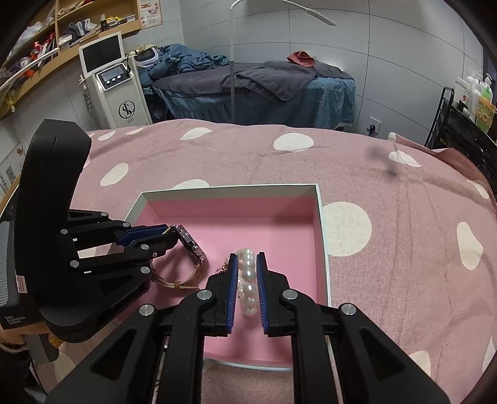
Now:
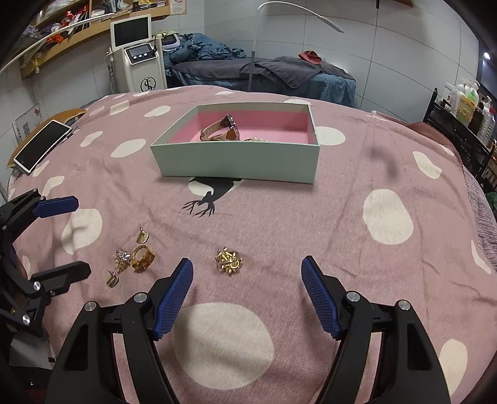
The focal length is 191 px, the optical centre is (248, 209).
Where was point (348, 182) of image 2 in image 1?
hidden
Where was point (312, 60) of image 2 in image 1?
[304, 62]
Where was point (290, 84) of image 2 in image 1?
[280, 96]
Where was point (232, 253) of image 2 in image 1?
out of view
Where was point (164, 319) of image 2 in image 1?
on the gripper
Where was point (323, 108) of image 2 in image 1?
[331, 152]
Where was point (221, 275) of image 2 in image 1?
out of view
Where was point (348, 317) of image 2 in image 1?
on the gripper
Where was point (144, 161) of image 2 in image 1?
hidden
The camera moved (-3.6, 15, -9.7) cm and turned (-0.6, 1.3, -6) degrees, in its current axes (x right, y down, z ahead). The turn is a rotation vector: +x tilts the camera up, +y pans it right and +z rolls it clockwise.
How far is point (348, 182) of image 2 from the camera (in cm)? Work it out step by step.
Same point in image 1: hidden, so can't triangulate
Estimated depth ≈ 20.0 cm
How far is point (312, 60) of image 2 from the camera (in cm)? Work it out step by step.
Same point in image 1: (304, 62)
Lens distortion: too large to triangulate
Estimated depth ≈ 68.6 cm
